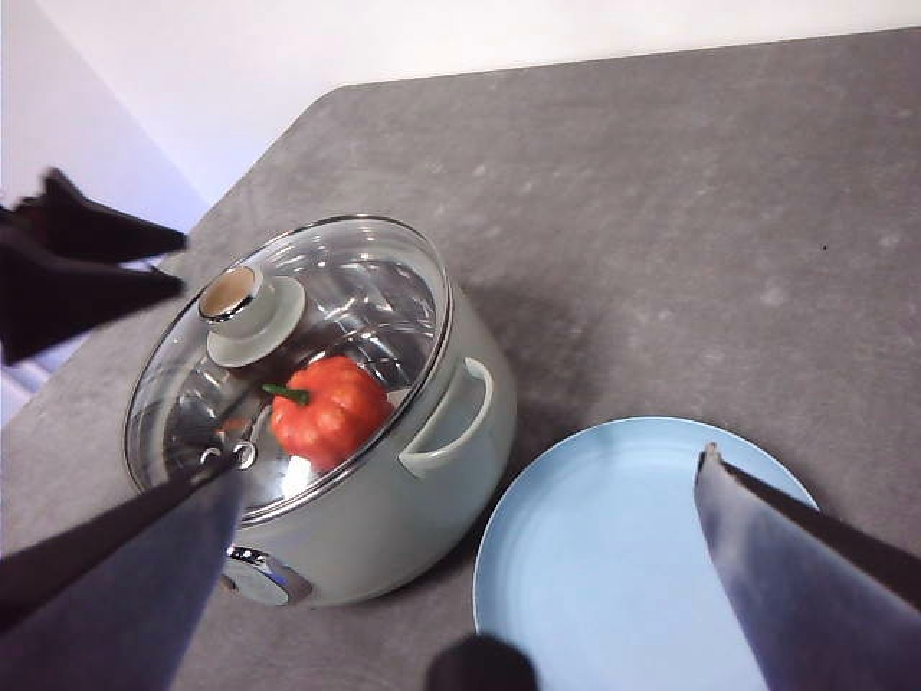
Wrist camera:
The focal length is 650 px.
fingertip approach distance the pumpkin (inches)	10.4
required lateral move for the pumpkin	left
